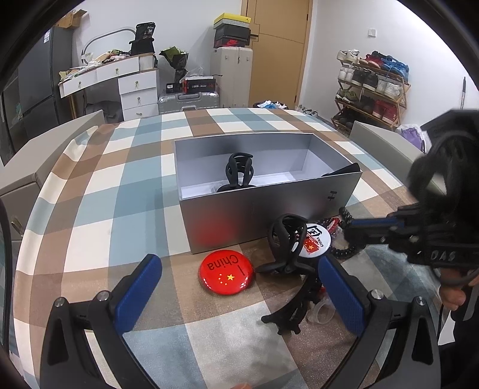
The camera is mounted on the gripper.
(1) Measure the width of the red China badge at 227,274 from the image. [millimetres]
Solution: 43
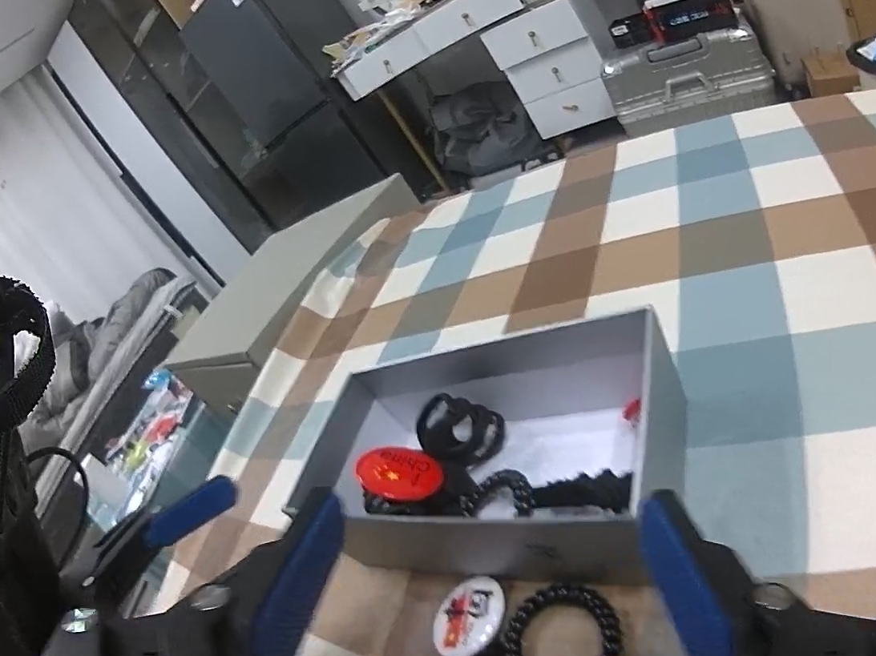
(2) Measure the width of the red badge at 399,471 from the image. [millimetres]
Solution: 43
